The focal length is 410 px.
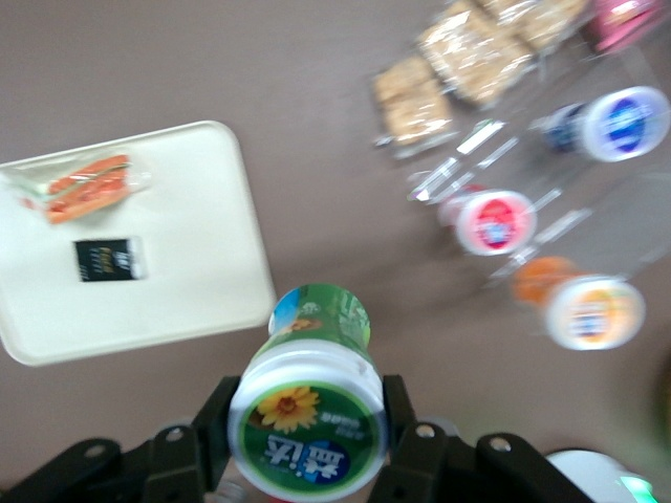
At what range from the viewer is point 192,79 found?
479mm

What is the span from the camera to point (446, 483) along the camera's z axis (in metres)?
0.09

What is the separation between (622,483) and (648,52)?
0.57 metres

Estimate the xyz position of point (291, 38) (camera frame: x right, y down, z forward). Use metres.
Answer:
(-0.056, -0.249, 0.466)

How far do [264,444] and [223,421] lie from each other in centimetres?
1.7

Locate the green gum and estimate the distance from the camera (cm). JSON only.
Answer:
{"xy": [308, 414], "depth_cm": 12.7}

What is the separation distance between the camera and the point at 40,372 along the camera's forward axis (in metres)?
0.57

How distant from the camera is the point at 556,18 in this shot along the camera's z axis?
404 mm

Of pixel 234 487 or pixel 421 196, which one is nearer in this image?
pixel 421 196

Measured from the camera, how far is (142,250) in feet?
1.72

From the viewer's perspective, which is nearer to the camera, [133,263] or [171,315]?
[133,263]

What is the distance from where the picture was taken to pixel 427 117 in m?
0.43

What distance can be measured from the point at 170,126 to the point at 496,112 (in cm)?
39.3

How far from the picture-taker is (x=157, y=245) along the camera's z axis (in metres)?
0.52

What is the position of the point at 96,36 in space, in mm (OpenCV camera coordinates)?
(-286, -255, 471)

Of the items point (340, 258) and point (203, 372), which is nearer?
point (340, 258)

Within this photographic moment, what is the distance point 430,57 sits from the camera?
1.466 feet

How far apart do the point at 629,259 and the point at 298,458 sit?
0.55 metres
